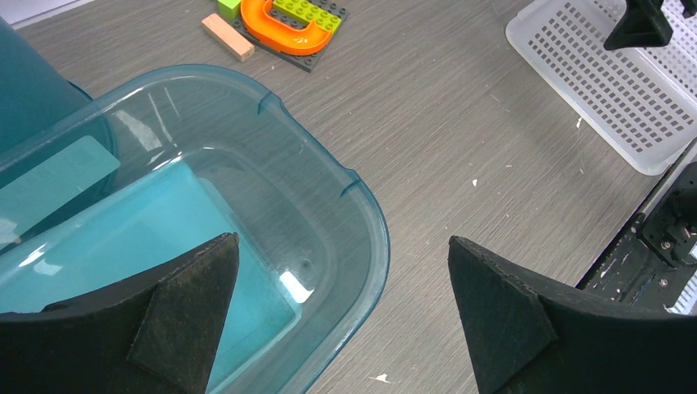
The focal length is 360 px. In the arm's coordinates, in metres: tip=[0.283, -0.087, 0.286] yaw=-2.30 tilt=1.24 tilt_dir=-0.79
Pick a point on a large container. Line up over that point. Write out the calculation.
Large container: at (221, 168)
Where the gripper would land: (305, 300)
Error right in the image ≈ -0.097 m
Error up in the image ≈ 0.127 m
Image right, in the arm's axes = (cos(yaw), sin(yaw)) = (cos(-2.30), sin(-2.30)) = (-0.666, -0.746)
Image up, in the arm's axes = (-sin(yaw), cos(yaw)) = (0.746, -0.666)
Move = error right · image right + error up · image up = -0.097 · (-0.666, -0.746) + 0.127 · (0.746, -0.666) = (0.159, -0.012) m
New position = tip + move = (0.283, -0.087) + (0.159, -0.012) = (0.442, -0.099) m
Length of the move = √(0.159² + (-0.012)²) = 0.159 m
Lined up before moving (within 0.02 m)? 0.159 ≥ 0.02, so no
